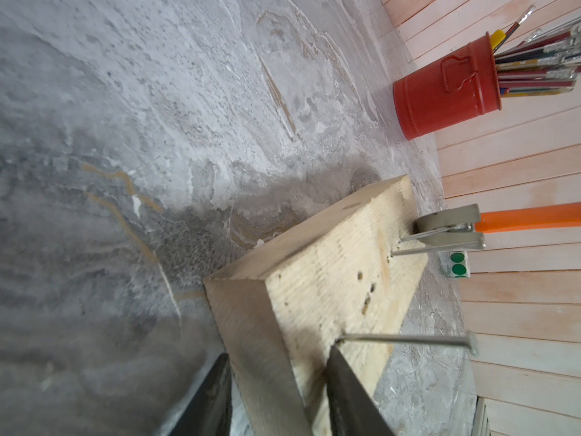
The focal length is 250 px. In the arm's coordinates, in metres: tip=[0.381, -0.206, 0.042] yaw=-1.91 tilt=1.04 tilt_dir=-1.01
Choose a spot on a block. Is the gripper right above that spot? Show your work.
Block: at (334, 261)
Where the gripper would land: (279, 360)
Offset right in the picture ≈ 0.020 m
Offset up in the picture ≈ 0.036 m
Picture right, in the arm's axes = (cos(yaw), sin(yaw)) = (cos(-1.91), sin(-1.91)) = (-0.333, -0.943)
Picture up, in the arm's axes = (-sin(yaw), cos(yaw)) = (0.943, -0.333)
Move = offset right * picture right + offset up * picture up = 0.020 * (-0.333, -0.943) + 0.036 * (0.943, -0.333) = (0.027, -0.031) m
Goal = tip + move = (0.381, -0.206) + (0.027, -0.031) = (0.408, -0.237) m
Distance to move = sqrt(0.027^2 + (-0.031)^2) = 0.041 m
Lined up (within 0.02 m)? 0.041 >= 0.02, so no
